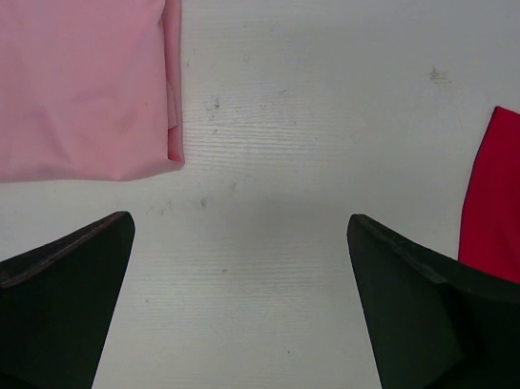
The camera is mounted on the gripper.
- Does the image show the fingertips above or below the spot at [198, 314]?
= above
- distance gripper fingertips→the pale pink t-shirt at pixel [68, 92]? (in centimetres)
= 23.0
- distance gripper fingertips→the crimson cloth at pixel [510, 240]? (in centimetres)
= 27.8
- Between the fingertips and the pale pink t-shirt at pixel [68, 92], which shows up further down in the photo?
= the fingertips
